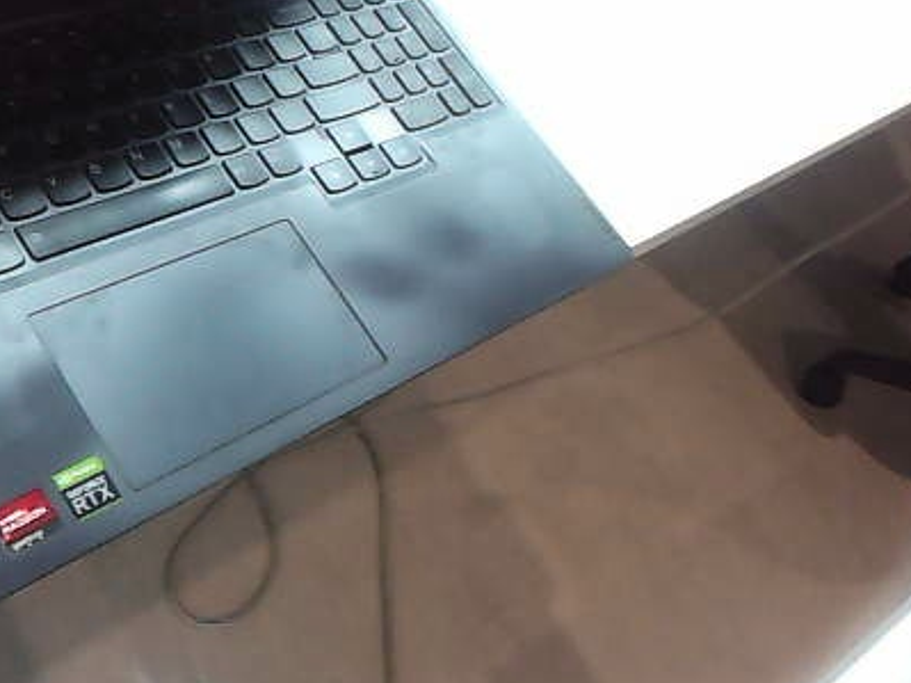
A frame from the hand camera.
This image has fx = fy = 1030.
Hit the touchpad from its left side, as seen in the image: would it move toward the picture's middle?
yes

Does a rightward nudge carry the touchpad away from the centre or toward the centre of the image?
toward the centre

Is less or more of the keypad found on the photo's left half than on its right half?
more

